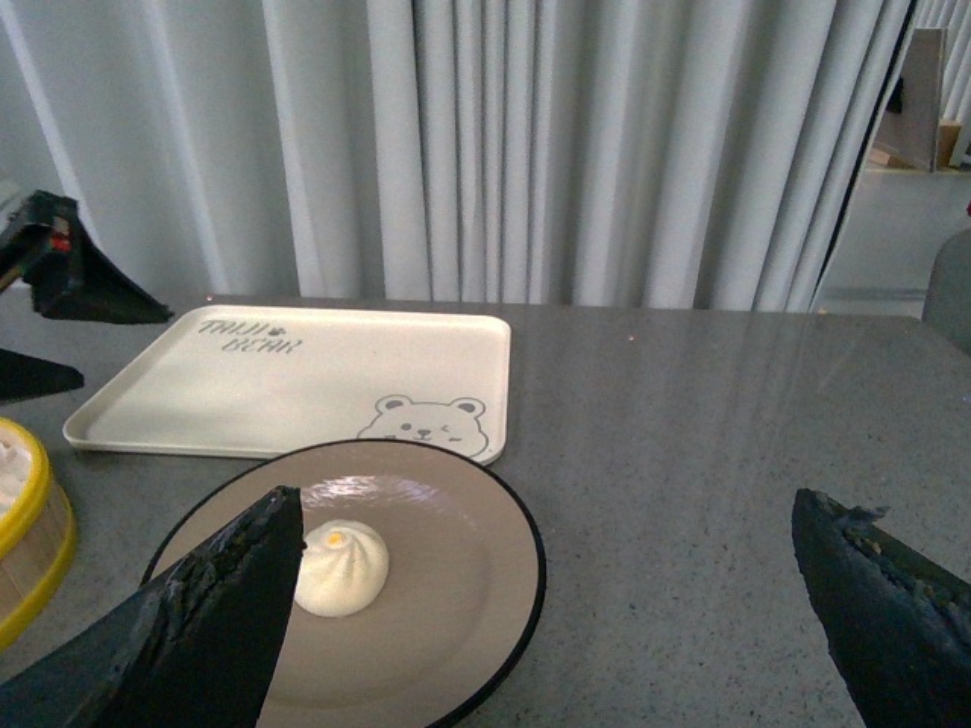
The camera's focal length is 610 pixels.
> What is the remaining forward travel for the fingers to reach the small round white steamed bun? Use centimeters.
15.3
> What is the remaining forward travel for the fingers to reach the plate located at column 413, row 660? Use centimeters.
12.4
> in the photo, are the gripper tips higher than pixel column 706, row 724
yes
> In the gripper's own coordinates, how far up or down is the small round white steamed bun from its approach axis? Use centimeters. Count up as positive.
-19.3
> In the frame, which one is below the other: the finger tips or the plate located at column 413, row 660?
the plate located at column 413, row 660
